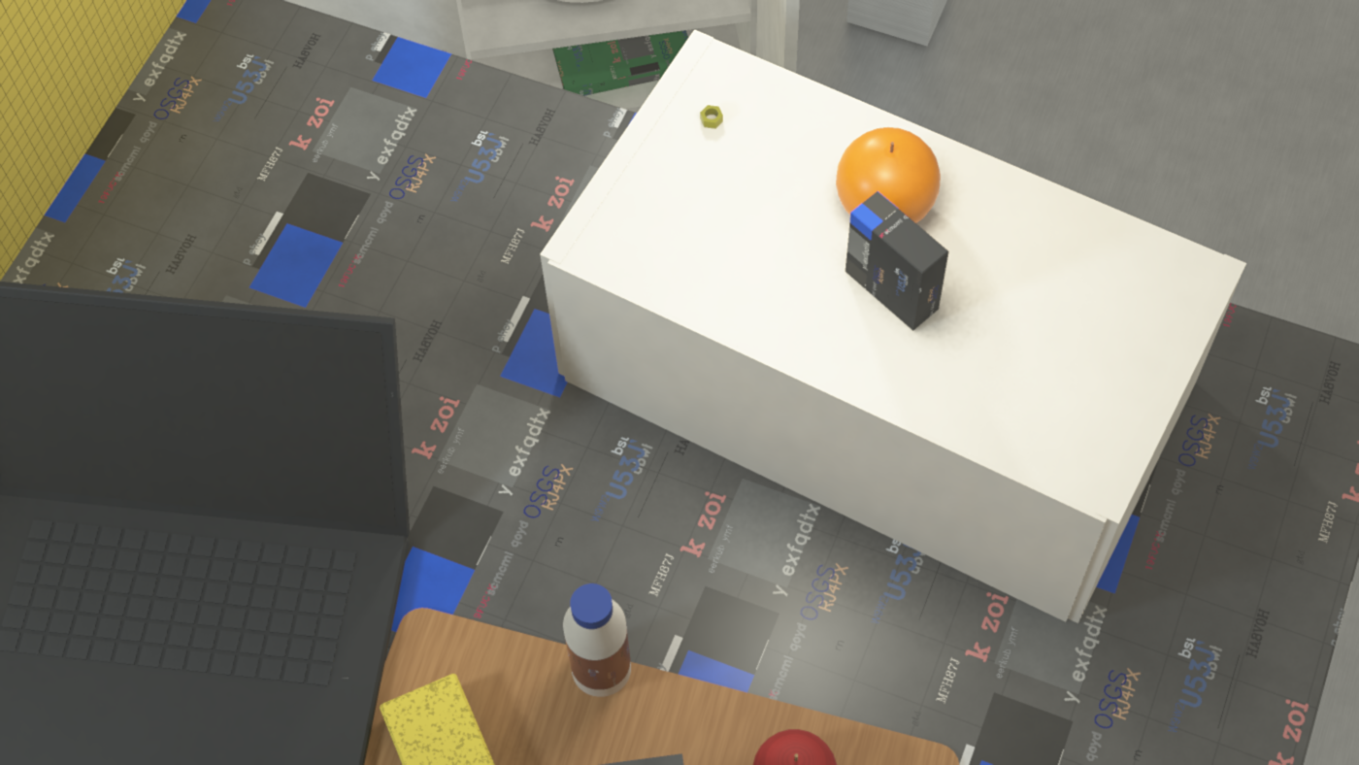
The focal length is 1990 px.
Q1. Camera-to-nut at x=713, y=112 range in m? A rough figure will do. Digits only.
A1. 1.6

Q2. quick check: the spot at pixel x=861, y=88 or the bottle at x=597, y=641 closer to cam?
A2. bottle at x=597, y=641

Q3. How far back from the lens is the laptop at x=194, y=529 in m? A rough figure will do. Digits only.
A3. 1.6

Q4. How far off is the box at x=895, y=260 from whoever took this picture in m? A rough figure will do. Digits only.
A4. 1.4

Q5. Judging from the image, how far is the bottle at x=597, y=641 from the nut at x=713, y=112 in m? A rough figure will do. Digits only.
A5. 0.4

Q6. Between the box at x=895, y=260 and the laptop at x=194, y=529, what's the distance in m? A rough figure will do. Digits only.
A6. 0.6

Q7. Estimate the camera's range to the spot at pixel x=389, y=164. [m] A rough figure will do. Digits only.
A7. 1.8

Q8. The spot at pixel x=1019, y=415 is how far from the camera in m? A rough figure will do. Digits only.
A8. 1.4

